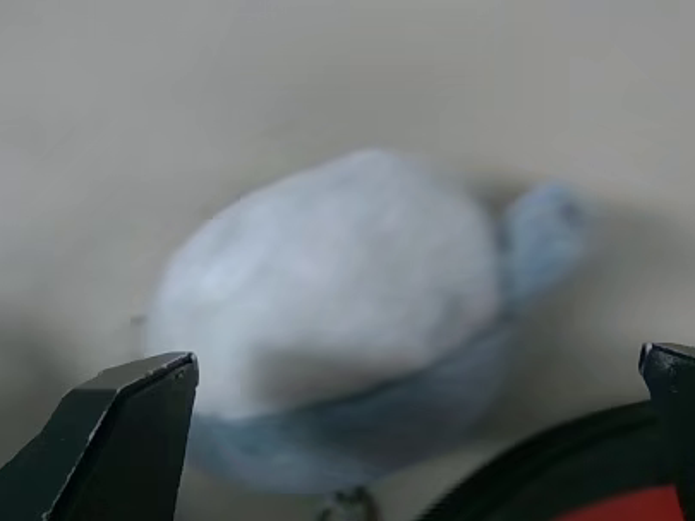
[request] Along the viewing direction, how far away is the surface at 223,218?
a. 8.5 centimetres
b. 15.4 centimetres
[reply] b
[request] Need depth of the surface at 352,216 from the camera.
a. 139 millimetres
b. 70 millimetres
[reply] a
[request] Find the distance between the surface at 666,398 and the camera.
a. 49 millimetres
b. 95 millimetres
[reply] b
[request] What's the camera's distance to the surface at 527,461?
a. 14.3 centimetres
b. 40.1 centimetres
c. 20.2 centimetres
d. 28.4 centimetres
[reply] a
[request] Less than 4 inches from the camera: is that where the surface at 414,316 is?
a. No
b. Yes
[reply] a
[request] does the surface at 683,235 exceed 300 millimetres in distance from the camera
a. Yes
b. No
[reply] b
